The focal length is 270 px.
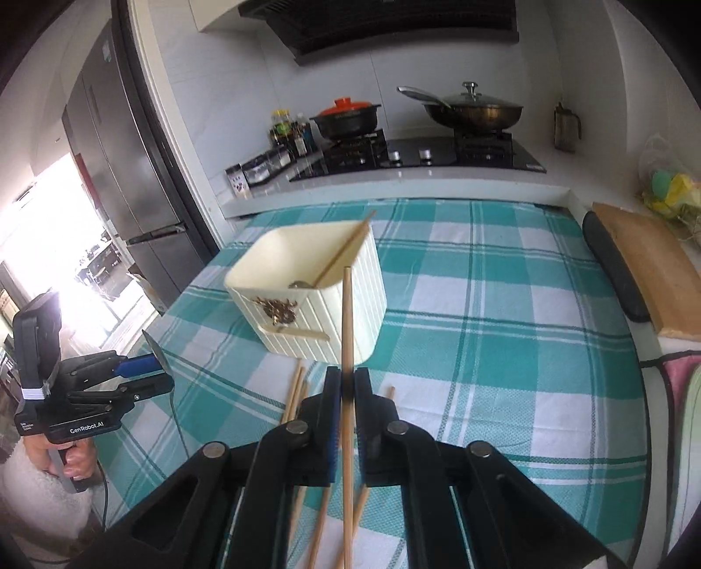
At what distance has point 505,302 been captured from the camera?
0.32 metres

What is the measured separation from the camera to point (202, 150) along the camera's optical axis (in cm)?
70.1

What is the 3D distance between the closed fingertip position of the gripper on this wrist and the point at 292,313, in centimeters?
15.4

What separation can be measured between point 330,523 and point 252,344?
27.4 centimetres

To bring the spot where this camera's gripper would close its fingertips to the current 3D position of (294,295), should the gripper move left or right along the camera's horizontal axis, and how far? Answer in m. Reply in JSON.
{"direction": "left", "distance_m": 0.049}

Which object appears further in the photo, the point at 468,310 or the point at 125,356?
the point at 468,310

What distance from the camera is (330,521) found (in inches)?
7.50

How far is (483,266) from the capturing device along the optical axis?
383mm

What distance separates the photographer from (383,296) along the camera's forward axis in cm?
35.5

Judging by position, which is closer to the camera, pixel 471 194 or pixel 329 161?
pixel 471 194

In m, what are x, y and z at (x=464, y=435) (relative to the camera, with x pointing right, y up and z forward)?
(0.117, -0.131, 0.223)

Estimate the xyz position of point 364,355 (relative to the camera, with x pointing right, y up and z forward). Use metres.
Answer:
(0.022, -0.062, 0.312)

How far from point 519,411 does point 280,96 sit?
140.1cm

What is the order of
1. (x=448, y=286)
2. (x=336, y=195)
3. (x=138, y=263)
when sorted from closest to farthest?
(x=448, y=286)
(x=336, y=195)
(x=138, y=263)

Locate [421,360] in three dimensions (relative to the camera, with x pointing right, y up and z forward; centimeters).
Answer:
(8.8, -6.8, 30.0)

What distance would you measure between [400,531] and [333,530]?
62 millimetres

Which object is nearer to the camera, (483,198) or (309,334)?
(309,334)

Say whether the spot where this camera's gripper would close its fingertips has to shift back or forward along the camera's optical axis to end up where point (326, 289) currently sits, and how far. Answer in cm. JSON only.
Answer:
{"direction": "forward", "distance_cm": 10.7}

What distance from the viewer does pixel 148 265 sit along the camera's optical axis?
1.26m

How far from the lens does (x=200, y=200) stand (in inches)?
29.29

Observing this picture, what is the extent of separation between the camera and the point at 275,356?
36.0 centimetres

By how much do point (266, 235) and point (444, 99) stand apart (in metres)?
0.66

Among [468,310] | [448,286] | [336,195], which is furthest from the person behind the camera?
[336,195]

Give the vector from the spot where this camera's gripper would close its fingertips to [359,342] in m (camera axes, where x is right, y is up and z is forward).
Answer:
(0.015, -0.007, 0.165)

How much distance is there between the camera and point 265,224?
0.71 meters

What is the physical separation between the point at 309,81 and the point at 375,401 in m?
1.30

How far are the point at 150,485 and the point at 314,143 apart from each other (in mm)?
1302
